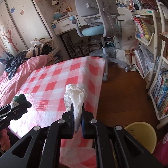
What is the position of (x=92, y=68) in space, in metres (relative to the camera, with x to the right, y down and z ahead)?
(0.043, -0.077, 0.398)

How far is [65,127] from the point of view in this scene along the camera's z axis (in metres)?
0.068

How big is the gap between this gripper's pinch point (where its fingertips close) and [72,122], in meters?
0.052

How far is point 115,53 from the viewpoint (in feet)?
2.679

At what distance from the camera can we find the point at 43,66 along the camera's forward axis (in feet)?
2.238

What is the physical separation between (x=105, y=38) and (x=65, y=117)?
1.558 m

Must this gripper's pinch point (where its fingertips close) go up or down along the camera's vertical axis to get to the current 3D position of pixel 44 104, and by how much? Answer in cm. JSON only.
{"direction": "down", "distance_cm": 3.8}

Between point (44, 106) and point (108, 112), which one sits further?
point (108, 112)

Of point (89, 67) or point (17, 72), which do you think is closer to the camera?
point (89, 67)

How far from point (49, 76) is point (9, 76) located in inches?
26.14

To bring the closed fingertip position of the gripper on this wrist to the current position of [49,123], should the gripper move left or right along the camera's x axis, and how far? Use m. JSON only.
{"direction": "left", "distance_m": 0.095}

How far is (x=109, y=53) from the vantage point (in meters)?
0.850

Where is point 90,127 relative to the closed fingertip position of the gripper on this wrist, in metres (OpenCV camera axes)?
(0.016, 0.002, -0.058)

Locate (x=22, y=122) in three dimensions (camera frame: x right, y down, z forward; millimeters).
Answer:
(-253, 160, 231)

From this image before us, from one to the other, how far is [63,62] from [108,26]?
1.398ft

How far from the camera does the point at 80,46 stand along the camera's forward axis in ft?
4.426

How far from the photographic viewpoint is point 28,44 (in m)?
1.069

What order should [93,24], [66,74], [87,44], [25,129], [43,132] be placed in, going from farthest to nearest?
[87,44], [93,24], [66,74], [25,129], [43,132]

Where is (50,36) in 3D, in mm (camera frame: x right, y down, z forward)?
(-502, -741, 987)

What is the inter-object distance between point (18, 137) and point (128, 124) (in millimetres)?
666

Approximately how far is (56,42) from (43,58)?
48.3cm

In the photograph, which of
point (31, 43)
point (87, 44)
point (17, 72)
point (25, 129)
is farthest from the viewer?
point (87, 44)

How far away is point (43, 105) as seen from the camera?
0.271 meters

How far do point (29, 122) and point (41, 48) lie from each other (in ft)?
2.769

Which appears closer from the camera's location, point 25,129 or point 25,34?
point 25,129

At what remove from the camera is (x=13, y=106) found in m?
0.128

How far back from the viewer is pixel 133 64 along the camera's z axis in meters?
0.741
